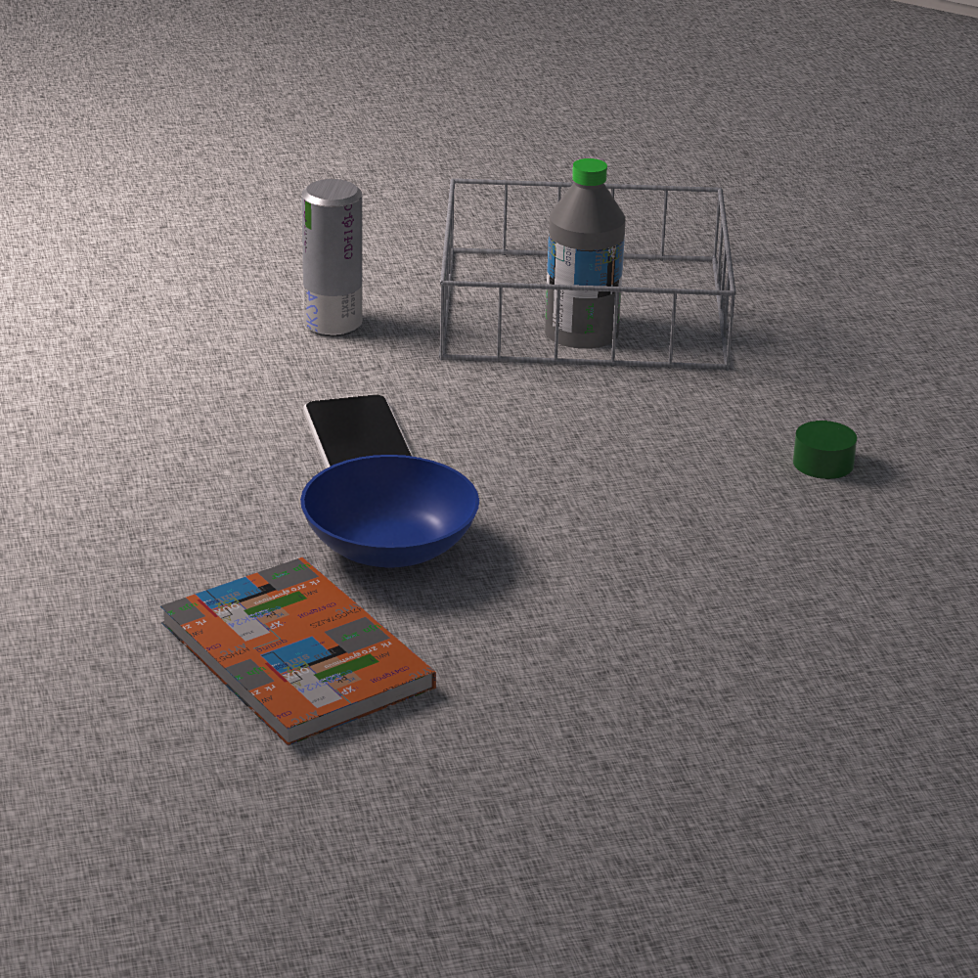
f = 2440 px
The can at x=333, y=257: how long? Lengthwise, the can at x=333, y=257 comes in at around 0.5 feet.
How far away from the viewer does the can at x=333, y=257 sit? The estimated depth of the can at x=333, y=257 from the camera is 7.1 feet.
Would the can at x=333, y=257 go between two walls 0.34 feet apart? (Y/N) Y
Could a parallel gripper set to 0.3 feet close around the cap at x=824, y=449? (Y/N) Y
